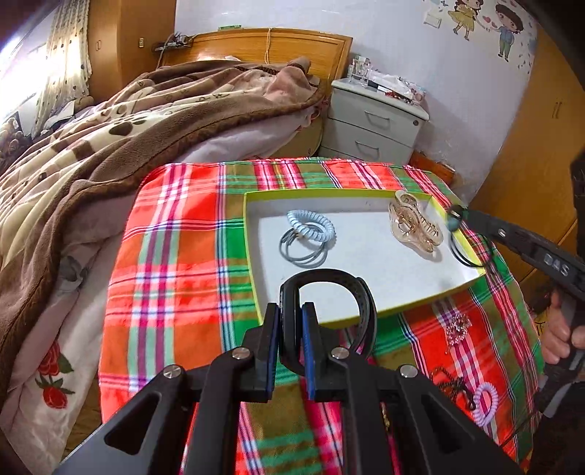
<question>Compared with the spot at pixel column 106, row 329, is the spot at pixel column 217, row 182 farther from the camera?
A) Yes
B) No</question>
<answer>A</answer>
<question>Of the spot at pixel column 429, row 361 and the spot at pixel column 378, row 376, which one is farther from the camera?
A) the spot at pixel column 378, row 376
B) the spot at pixel column 429, row 361</question>
<answer>B</answer>
<question>The spot at pixel column 347, row 133 vs the spot at pixel column 139, row 329: is the first one farther from the camera?
A) No
B) Yes</question>
<answer>B</answer>
